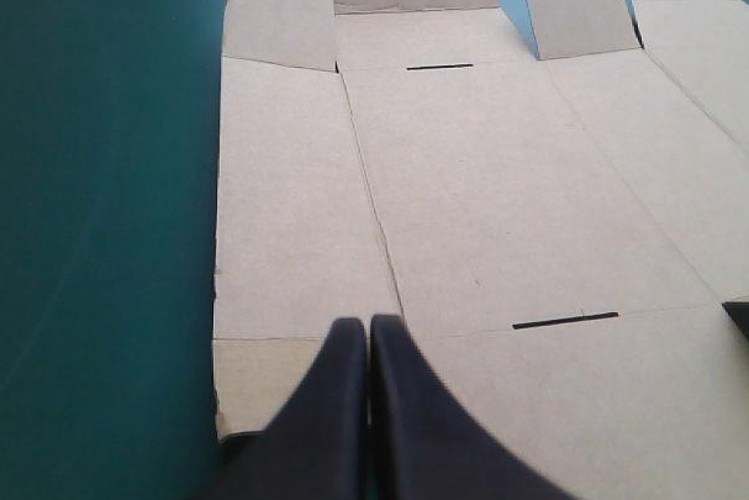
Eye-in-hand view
Does the box @ (467, 182) lie left or right of the jaws? Format: JSON
Answer:
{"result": "right"}
how far forward must the claw go to be level with the box @ (467, 182)
Give it in mm. Format: JSON
Answer:
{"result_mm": 269}
